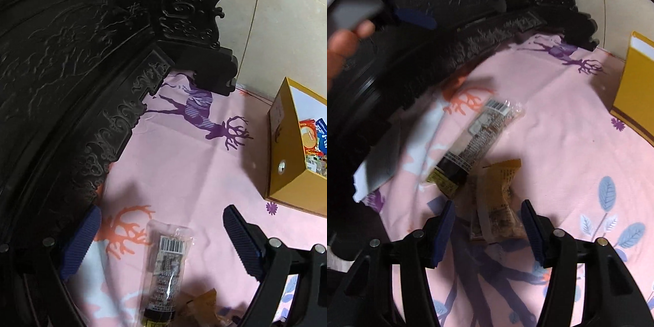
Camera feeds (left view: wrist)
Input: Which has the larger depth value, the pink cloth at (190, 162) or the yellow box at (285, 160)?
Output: The pink cloth sits farther back.
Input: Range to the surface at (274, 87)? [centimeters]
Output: Around 39.2 centimeters.
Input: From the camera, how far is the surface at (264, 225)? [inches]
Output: Somewhere near 10.0 inches.
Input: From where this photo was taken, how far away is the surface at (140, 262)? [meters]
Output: Approximately 0.232 meters.
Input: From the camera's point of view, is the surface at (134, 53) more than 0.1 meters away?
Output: Yep
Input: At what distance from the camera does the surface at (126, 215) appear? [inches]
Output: Approximately 10.3 inches.
